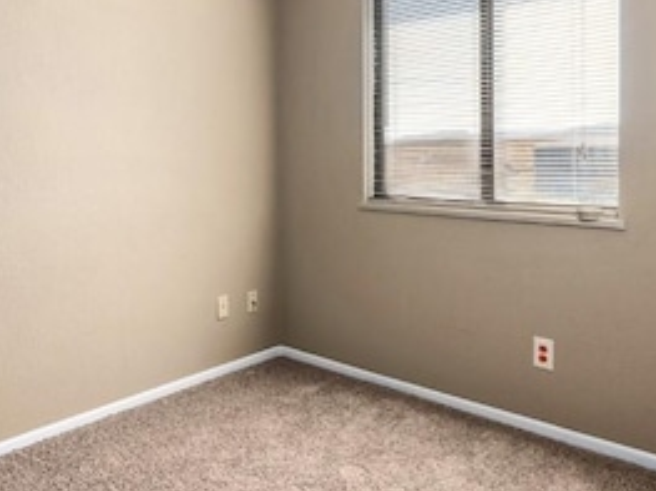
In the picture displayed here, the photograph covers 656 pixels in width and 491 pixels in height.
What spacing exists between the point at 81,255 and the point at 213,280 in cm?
79

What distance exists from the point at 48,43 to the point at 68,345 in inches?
50.2

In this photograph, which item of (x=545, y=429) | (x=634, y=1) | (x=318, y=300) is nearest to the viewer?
(x=634, y=1)

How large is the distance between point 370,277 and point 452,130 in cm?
85

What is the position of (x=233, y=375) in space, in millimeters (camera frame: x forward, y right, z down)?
(3457, -517, 653)

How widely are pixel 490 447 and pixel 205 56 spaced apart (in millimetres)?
2204

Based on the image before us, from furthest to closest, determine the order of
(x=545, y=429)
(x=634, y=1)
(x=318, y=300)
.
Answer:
(x=318, y=300)
(x=545, y=429)
(x=634, y=1)

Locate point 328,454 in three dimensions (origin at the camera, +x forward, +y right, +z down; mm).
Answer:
(2631, -17, 789)

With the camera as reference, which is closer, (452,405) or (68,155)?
(68,155)

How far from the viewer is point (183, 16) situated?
3018 millimetres

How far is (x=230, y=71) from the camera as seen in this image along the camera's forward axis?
330 cm

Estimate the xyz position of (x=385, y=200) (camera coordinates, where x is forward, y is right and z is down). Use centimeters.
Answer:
(328, 27, -25)

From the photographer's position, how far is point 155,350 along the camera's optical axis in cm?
311

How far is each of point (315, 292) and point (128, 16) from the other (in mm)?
1752

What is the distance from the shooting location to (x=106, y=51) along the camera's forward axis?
271 centimetres

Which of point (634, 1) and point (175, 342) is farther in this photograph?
point (175, 342)

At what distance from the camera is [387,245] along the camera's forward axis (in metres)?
3.25

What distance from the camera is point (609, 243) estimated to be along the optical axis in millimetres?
2582

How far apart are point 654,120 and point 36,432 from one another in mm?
2688

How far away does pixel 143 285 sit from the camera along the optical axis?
9.89 ft

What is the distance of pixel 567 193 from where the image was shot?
2718 mm

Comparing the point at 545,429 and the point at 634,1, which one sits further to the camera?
the point at 545,429

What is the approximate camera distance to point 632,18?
240 cm
